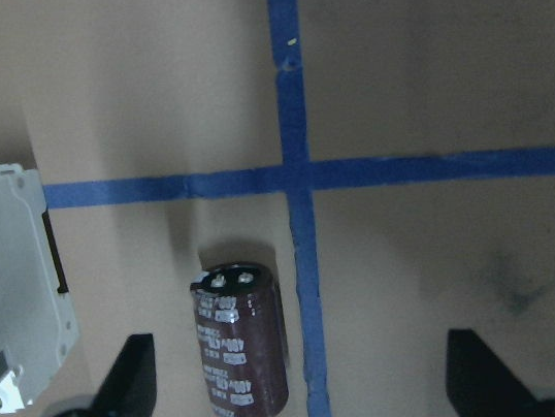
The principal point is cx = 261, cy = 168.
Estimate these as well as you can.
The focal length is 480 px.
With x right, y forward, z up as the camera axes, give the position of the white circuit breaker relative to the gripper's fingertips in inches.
(-3.8, -0.2, 0.3)
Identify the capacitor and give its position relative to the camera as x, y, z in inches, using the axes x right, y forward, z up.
(-0.4, 6.4, -1.7)
